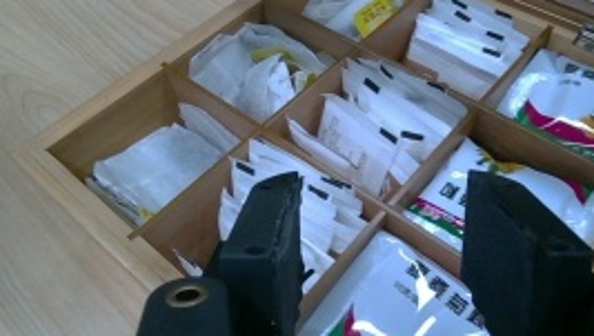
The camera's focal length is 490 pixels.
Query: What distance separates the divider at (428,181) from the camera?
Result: 199 millimetres
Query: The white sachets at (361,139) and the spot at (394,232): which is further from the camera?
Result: the white sachets at (361,139)
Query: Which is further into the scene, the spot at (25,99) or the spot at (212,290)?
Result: the spot at (25,99)
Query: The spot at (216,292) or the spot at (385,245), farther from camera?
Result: the spot at (385,245)
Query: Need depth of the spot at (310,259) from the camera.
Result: 181 millimetres
